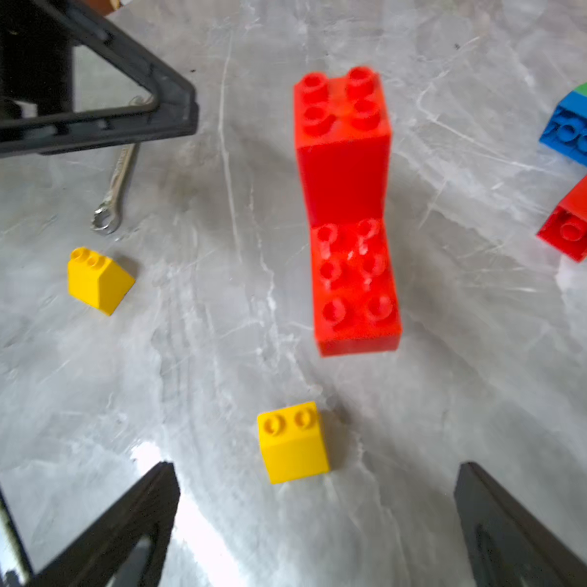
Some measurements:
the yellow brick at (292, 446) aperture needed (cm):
3.3
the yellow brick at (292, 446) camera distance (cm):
16.8
